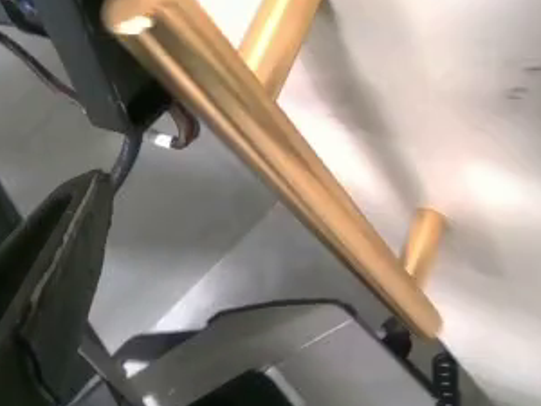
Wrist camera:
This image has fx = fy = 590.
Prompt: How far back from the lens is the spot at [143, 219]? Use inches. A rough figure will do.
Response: About 32 in.

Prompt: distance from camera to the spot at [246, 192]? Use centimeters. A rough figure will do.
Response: About 89 cm.

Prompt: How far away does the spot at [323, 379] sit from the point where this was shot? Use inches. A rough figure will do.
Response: About 22 in.

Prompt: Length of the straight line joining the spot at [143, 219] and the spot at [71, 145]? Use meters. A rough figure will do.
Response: About 0.16 m.

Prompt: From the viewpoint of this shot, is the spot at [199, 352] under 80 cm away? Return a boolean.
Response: True

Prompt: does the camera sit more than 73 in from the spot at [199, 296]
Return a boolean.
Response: False

